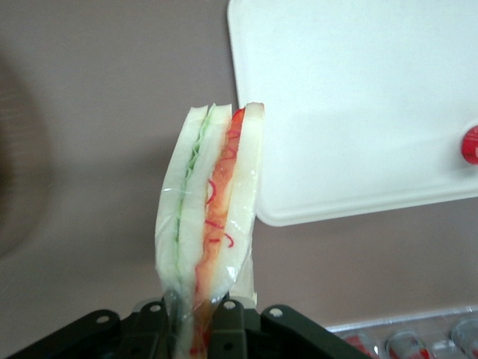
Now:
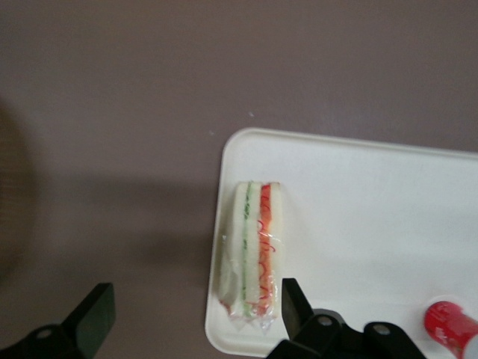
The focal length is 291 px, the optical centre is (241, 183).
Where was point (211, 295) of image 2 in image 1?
hidden
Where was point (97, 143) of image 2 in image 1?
[87, 43]
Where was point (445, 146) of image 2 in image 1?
out of view
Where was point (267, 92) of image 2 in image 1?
out of view
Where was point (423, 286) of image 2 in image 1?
[457, 115]
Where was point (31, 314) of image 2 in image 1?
[82, 239]
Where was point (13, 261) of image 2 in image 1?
[45, 193]
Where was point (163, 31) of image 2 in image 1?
out of view
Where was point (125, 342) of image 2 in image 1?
hidden
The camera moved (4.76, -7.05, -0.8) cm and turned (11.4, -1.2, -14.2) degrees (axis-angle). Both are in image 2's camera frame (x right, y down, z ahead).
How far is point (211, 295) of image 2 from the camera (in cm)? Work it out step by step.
Same point in image 1: hidden, so can't triangulate
Depth ≈ 34.3 cm
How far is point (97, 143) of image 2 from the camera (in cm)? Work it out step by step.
Same point in image 1: (87, 43)
Lens distortion: small
With the camera's turn undone = (87, 43) rotated by (-11.4, 1.2, 14.2) degrees = (135, 80)
Parallax in y = 80 − 143 = -63 px
Pixels from centre = 80 − 183 = -103 px
Depth = (focal length × move down − pixels from centre × move ahead) / parallax = (291 × (-7.05) − (-103) × (-0.8)) / (-63) = (-2051.55 − 82.4) / (-63) = -2133.95 / (-63) = 33.9 cm
